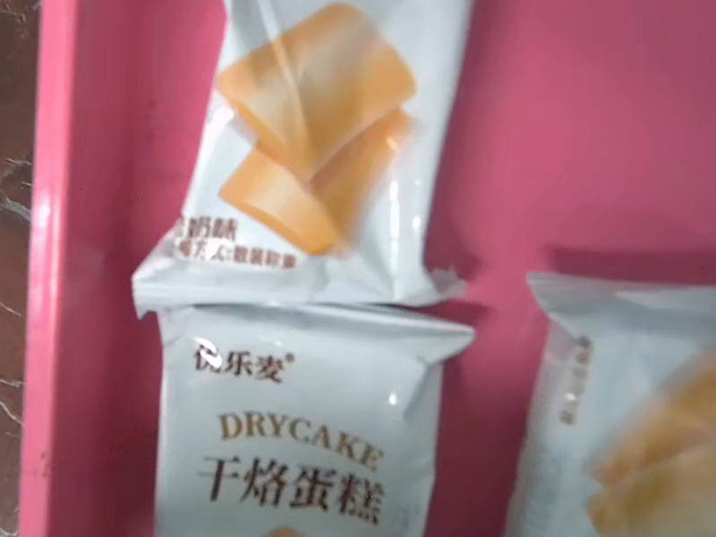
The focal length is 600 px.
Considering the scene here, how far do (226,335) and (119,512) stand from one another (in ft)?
0.14

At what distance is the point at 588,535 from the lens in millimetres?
101

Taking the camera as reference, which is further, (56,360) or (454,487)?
(454,487)

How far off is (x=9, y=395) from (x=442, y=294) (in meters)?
0.19

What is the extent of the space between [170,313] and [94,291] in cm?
1.3

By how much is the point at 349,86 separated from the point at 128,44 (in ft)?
0.12

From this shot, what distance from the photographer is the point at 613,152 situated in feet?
0.34

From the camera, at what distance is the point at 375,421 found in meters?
0.10

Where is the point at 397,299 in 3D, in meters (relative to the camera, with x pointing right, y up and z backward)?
(0.005, -0.005, -0.099)

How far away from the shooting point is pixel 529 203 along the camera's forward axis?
10.6 cm

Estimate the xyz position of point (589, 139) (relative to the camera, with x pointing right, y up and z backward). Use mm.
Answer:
(35, 19, -104)

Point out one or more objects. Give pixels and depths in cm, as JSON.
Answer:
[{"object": "cookies", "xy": [320, 54], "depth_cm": 8.6}]

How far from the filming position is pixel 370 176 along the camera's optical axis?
0.09 metres

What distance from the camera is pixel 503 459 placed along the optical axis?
0.11 metres

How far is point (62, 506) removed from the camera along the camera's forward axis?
93 mm

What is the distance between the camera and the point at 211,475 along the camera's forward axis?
0.10 meters

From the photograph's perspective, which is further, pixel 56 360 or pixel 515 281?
pixel 515 281
